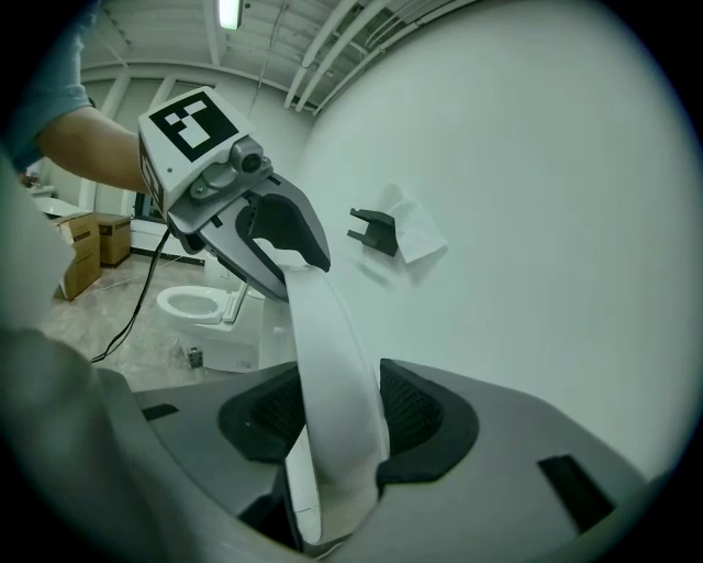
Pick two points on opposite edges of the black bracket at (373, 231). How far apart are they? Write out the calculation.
Actual size ≈ 9.4 cm
Edge pixels: (369, 245), (380, 211)
Apparent size = sqrt((380 - 369)^2 + (245 - 211)^2) = 36 px
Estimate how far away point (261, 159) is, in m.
0.117
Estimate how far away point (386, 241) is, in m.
0.467
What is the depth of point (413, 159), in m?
0.429
